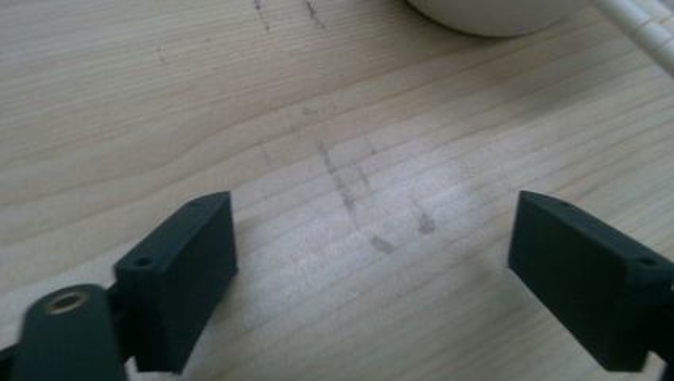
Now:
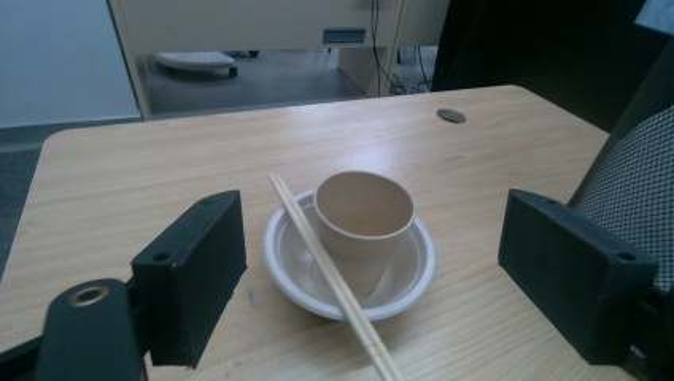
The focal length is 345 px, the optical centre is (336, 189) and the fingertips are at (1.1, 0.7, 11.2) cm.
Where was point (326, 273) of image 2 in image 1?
out of view
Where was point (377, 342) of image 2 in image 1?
[667, 16]
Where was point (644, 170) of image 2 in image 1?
out of view
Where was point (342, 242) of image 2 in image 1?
out of view
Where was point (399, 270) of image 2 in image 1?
out of view
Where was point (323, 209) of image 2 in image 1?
out of view
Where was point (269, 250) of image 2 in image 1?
out of view
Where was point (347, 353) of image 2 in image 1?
[508, 94]
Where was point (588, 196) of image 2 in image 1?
out of view
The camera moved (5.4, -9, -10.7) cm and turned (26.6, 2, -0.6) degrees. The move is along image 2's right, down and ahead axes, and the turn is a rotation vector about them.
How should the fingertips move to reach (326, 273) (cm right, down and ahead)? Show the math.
Match in image 1: out of view, so can't triangulate
Depth ≈ 23.5 cm
Right of the camera = (x - centre x) × depth / focal length = (326 - 336) × 23.5 / 345 = -0.7 cm
Down from the camera = (y - centre y) × depth / focal length = (273 - 189) × 23.5 / 345 = 5.7 cm
From the fingertips = (right, down, depth) - fingertips = (-0.7, 5.7, 23.5) - (1.1, 0.7, 11.2) = (-1.8, 5.0, 12.3) cm
Between the fingers? no
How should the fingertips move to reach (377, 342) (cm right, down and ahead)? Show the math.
Match in image 1: (667, 16)
Lens distortion: too large to triangulate
Depth ≈ 20.1 cm
Right of the camera = (x - centre x) × depth / focal length = (377 - 336) × 20.1 / 345 = 2.4 cm
Down from the camera = (y - centre y) × depth / focal length = (342 - 189) × 20.1 / 345 = 8.9 cm
From the fingertips = (right, down, depth) - fingertips = (2.4, 8.9, 20.1) - (1.1, 0.7, 11.2) = (1.3, 8.2, 8.9) cm
Between the fingers? no
